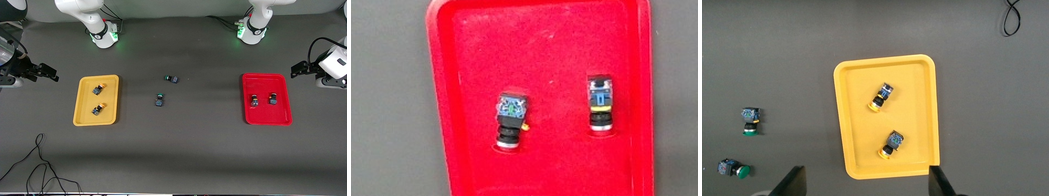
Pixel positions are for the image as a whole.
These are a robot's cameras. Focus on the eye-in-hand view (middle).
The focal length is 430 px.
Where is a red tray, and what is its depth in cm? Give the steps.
Position in the image: (552, 29)
Edges: (441, 119), (653, 105)
Span in the image = √((653 − 441)² + (119 − 105)²) = 212 px
True span ≈ 26.5 cm
Depth = focal length × true span ÷ span in the image = 430 × 26.5 ÷ 212 = 53.8 cm
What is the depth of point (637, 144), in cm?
55.9
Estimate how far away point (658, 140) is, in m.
0.573
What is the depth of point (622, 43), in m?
0.539
